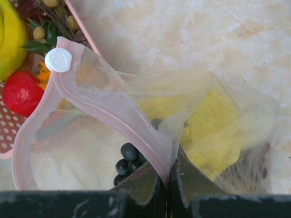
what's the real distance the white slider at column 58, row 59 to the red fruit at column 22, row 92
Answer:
28.3cm
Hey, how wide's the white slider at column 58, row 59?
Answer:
1.8cm
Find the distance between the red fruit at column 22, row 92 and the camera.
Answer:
37.5cm
